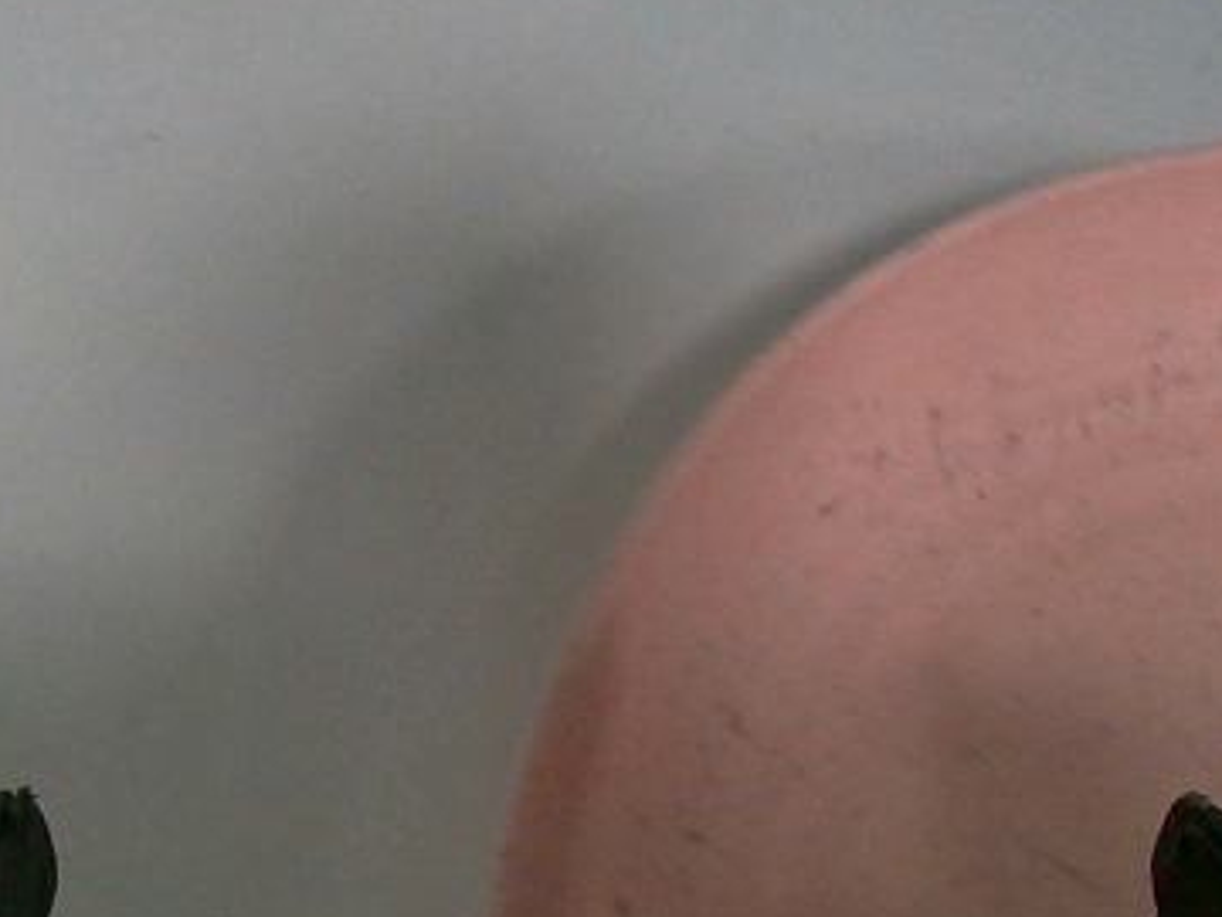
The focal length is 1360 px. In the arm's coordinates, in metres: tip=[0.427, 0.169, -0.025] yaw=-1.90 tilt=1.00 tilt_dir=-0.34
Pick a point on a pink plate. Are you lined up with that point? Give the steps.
Pink plate: pixel (1064, 742)
Going straight down, the gripper lands at: (521, 903)
Error right in the picture ≈ 0.067 m
Error up in the picture ≈ 0.023 m
Picture right, in the arm's axes = (cos(yaw), sin(yaw)) = (cos(-1.90), sin(-1.90)) = (-0.323, -0.946)
Picture up, in the arm's axes = (-sin(yaw), cos(yaw)) = (0.946, -0.323)
Move = error right * picture right + error up * picture up = 0.067 * (-0.323, -0.946) + 0.023 * (0.946, -0.323) = (0.000, -0.071) m
New position = tip + move = (0.427, 0.169) + (0.000, -0.071) = (0.427, 0.098) m
Length of the move = sqrt(0.000^2 + (-0.071)^2) = 0.071 m
Lined up (within 0.02 m)? 0.071 >= 0.02, so no
